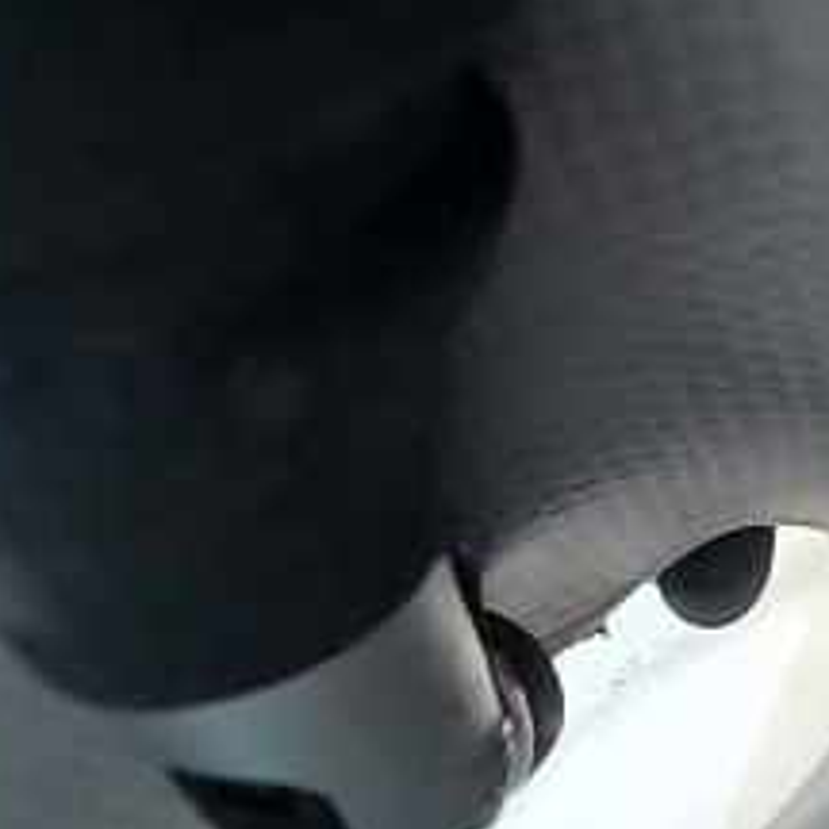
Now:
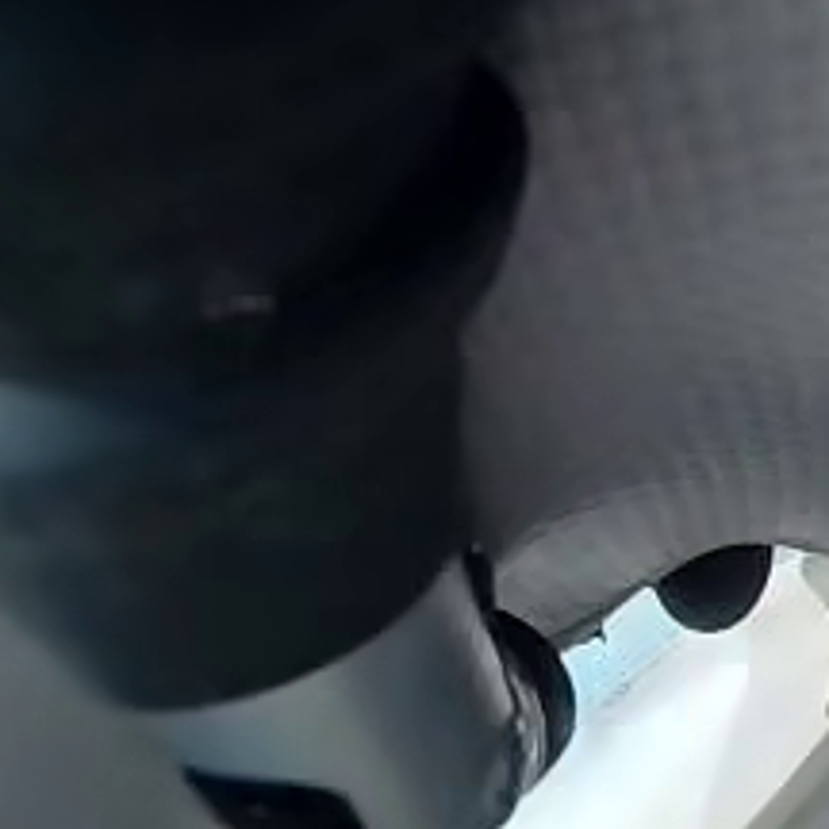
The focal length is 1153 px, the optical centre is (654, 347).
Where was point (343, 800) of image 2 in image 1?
on the gripper
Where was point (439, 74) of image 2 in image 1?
on the gripper
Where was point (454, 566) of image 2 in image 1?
on the gripper
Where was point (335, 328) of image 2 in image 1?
on the gripper
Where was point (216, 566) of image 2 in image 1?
on the gripper
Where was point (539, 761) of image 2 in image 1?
on the gripper
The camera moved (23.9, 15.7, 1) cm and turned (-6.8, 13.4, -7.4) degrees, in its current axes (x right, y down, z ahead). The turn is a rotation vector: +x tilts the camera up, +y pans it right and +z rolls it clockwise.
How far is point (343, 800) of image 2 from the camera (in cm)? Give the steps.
Same point in image 1: it moves with the camera, so can't triangulate
Estimated depth ≈ 7.5 cm
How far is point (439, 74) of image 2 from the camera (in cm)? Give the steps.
Same point in image 1: it moves with the camera, so can't triangulate
Estimated depth ≈ 5.7 cm
